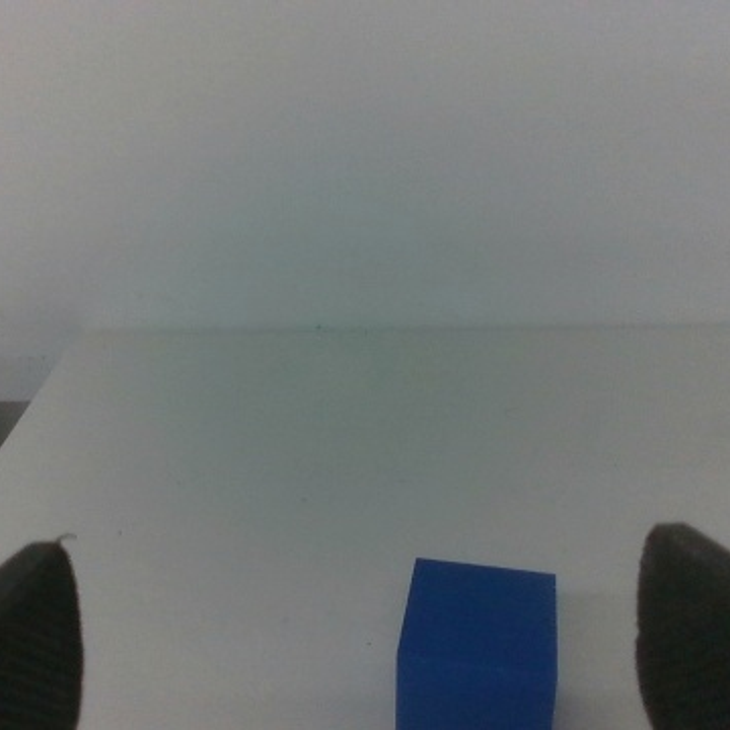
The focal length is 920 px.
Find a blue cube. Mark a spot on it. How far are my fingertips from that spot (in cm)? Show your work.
Where the fingertips would meet: pixel (358, 604), depth ≈ 11.9 cm
Blue cube: pixel (479, 631), depth ≈ 29.8 cm
Forward = object depth - fingertip depth = 29.8 - 11.9 = 17.9 cm
Right of the fingertips ≈ 4.5 cm
Down from the fingertips ≈ 5.5 cm
Total distance = √(forward² + right² + down²) = √(17.9² + 4.5² + 5.5²) = 19.3 cm
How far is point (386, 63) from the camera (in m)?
0.558
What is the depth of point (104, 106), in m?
0.577
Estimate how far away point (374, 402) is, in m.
0.546
